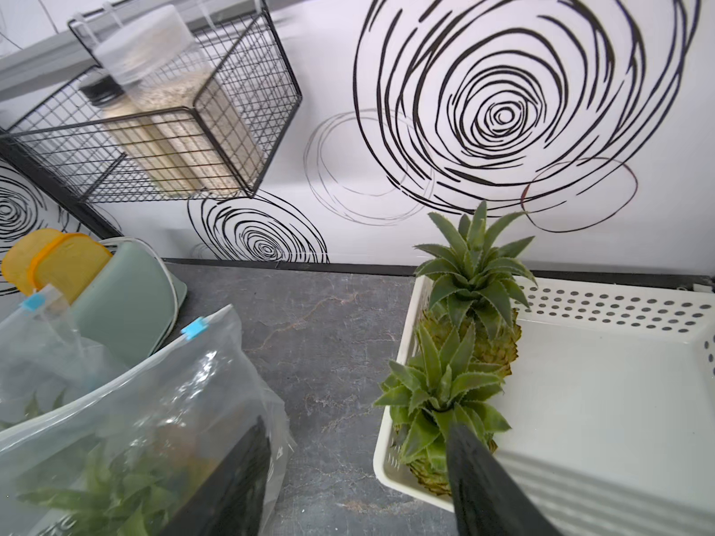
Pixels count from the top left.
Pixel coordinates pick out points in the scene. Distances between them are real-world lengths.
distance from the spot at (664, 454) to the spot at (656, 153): 29.8 cm
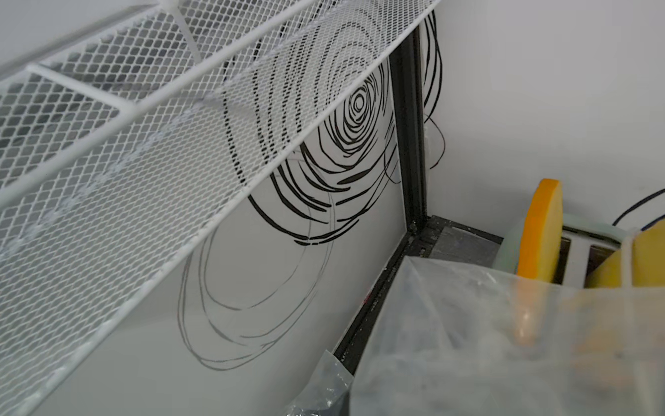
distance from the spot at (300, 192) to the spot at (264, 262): 7.5 cm
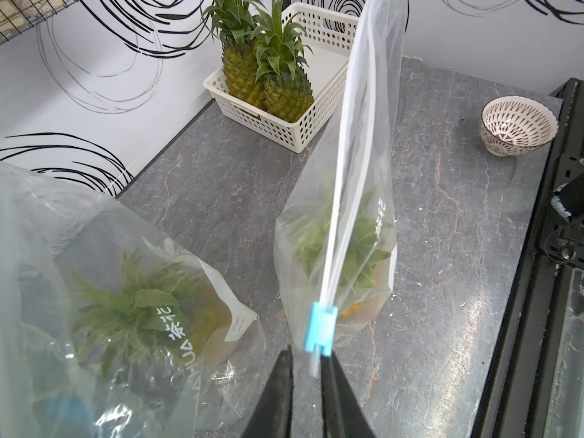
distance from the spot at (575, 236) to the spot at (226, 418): 56.5 cm
